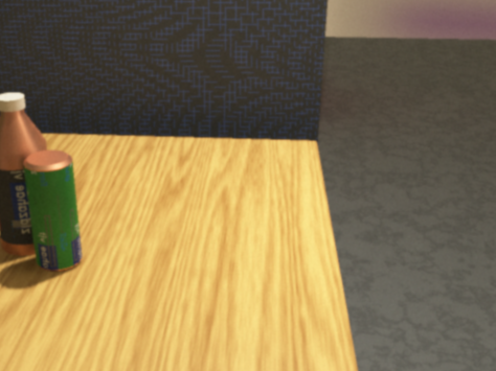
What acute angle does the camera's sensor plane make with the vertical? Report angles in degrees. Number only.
25
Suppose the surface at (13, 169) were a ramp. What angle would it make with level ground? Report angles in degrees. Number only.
90
